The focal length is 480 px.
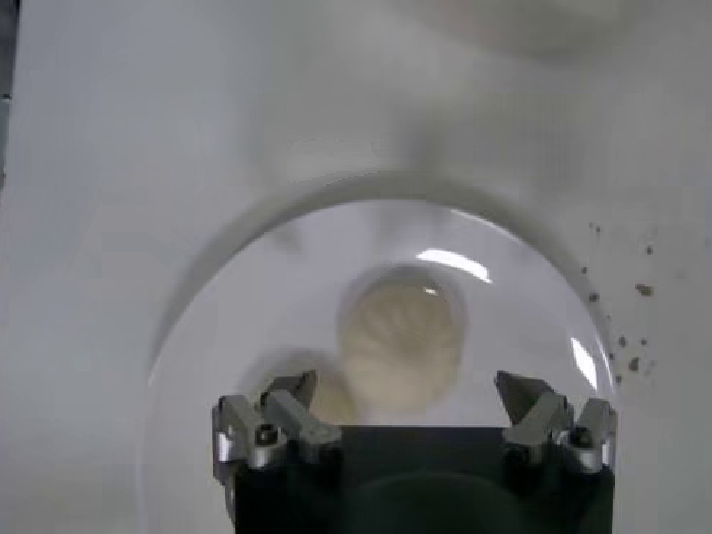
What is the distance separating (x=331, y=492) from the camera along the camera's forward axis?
134 millimetres

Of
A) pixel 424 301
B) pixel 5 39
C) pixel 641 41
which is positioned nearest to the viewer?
pixel 424 301

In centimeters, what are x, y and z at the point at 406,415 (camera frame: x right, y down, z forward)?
(3.5, 10.1, 32.0)

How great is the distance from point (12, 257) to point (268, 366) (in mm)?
174

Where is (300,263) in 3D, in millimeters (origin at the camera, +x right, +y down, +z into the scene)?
(-35, -2, 307)

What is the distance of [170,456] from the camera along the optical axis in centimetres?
29.9

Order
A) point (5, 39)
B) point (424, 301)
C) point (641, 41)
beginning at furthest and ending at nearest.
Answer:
point (5, 39)
point (641, 41)
point (424, 301)

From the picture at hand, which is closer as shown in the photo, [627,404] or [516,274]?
[516,274]

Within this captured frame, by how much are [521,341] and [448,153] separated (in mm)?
141

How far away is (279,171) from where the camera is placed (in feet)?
1.055

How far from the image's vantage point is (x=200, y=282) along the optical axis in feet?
1.046

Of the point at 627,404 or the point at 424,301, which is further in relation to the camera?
the point at 627,404

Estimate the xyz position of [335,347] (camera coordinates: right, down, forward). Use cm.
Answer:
(-1.3, 5.4, 32.2)

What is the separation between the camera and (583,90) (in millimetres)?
336

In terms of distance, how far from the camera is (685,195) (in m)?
0.343

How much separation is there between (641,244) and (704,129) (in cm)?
10.1

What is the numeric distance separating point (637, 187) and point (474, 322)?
161mm

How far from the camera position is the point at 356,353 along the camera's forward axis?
0.303 m

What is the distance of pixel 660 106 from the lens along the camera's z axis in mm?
340

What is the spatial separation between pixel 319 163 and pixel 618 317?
24.5 cm

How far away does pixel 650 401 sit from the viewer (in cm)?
34.4

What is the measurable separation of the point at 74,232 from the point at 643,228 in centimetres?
39.5

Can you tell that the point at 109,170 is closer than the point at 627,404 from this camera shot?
Yes
